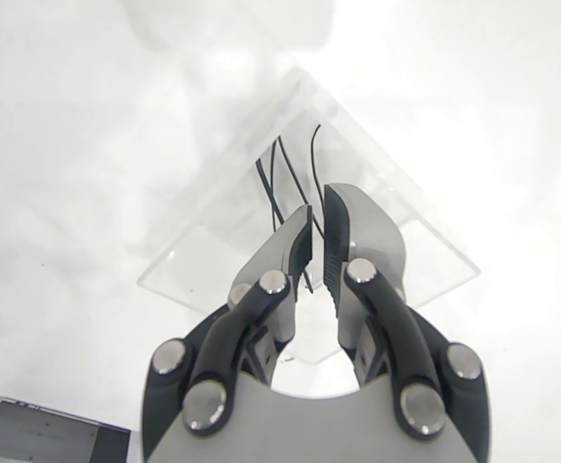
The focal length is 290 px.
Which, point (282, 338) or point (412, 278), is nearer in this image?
point (282, 338)

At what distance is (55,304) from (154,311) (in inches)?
2.21

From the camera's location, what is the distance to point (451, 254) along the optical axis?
0.501 ft

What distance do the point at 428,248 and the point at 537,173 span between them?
62mm

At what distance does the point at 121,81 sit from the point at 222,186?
0.054 meters

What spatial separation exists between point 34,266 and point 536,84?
0.255 meters

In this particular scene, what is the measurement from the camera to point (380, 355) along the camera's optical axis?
0.073m

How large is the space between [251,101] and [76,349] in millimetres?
221

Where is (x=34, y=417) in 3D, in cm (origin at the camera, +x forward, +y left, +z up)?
(61.8, 43.8, -33.1)

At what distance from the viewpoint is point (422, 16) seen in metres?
0.085

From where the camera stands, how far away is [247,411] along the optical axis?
63mm

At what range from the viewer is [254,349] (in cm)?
8.1

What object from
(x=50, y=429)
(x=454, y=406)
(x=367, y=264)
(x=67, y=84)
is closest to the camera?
(x=454, y=406)

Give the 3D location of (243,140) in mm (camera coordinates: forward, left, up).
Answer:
(119, 15, 39)

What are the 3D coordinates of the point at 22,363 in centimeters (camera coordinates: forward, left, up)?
(24.6, 18.5, -9.4)

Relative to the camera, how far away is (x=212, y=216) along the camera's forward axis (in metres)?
0.146

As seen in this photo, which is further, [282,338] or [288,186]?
[288,186]

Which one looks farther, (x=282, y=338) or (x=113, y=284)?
(x=113, y=284)

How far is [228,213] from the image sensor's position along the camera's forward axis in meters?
0.144

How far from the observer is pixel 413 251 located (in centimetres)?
15.2

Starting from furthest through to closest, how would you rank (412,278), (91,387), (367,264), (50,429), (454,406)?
(50,429), (91,387), (412,278), (367,264), (454,406)

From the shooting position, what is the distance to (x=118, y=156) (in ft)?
0.421

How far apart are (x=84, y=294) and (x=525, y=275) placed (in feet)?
0.869
